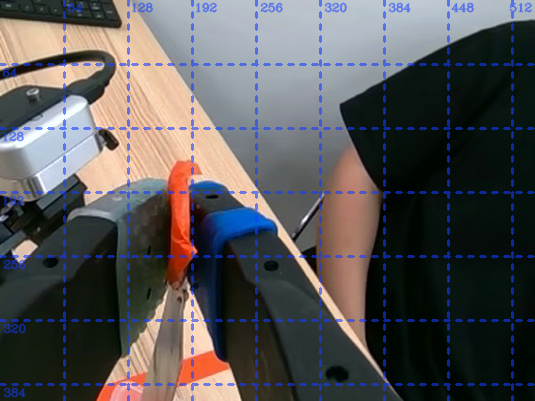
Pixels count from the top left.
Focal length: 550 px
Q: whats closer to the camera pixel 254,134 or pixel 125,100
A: pixel 125,100
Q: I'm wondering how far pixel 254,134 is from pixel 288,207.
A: around 0.181 m
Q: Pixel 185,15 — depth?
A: around 0.878 m
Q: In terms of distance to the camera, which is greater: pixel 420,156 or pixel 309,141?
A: pixel 309,141
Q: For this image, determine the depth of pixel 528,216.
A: around 0.634 m
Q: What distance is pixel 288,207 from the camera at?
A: around 1.112 m
